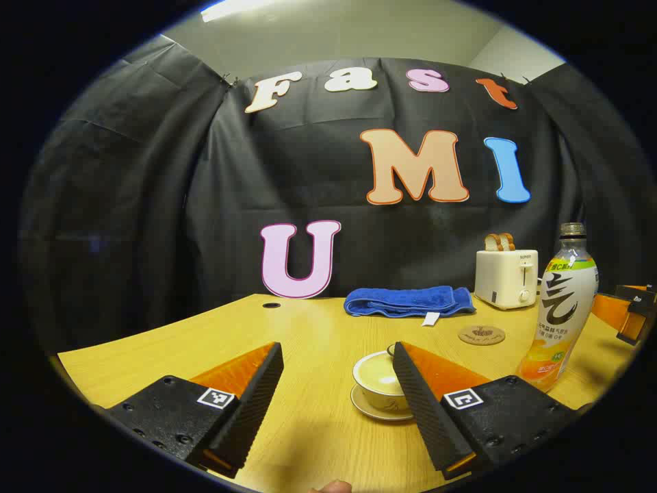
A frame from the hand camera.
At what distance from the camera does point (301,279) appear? 777 mm
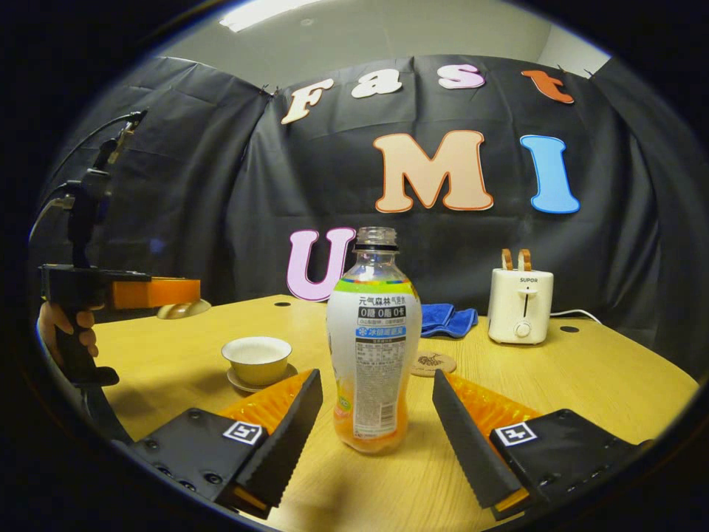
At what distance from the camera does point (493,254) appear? 670 mm
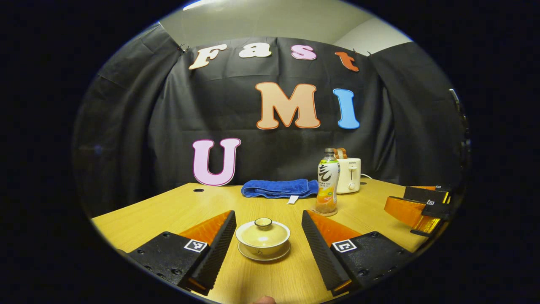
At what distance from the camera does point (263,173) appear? 810 mm
